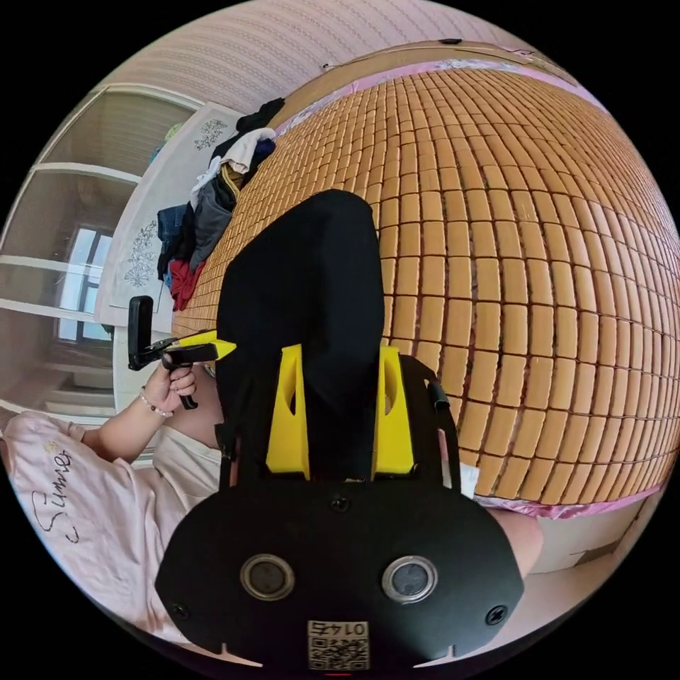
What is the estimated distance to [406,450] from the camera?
0.206 feet

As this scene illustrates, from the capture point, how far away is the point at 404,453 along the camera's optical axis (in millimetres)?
62

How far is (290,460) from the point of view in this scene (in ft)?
0.198

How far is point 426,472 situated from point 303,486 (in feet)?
0.133

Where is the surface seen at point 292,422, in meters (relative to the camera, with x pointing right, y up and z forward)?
(-0.020, -0.030, 0.073)

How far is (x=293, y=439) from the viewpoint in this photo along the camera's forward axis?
67 mm

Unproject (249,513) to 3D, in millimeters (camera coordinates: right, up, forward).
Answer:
(-25, -46, 39)

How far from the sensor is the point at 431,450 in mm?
62

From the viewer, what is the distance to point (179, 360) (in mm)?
220

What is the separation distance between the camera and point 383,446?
64mm

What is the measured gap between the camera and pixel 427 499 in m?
0.043

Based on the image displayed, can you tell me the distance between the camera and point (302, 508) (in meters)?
0.042

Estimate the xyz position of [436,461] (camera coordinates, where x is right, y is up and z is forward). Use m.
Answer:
(0.034, -0.041, 0.059)
